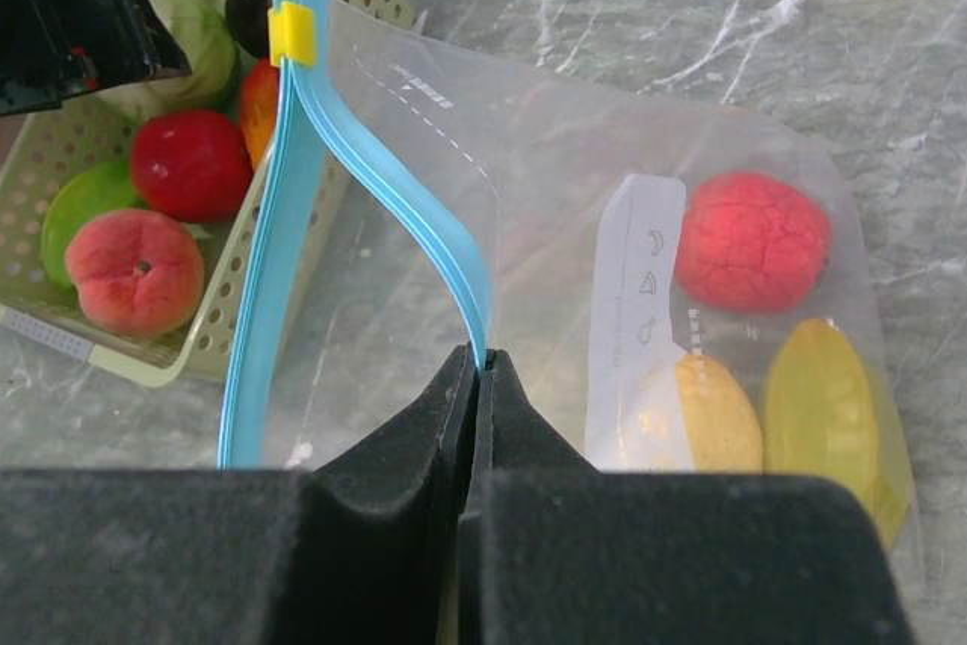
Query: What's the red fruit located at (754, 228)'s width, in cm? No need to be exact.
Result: Approximately 6 cm.
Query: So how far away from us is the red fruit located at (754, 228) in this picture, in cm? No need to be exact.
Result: 29 cm or so.
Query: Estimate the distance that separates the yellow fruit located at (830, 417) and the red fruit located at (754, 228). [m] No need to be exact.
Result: Around 0.08 m, point to point.
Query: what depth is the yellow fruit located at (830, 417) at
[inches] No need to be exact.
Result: Around 10 in.
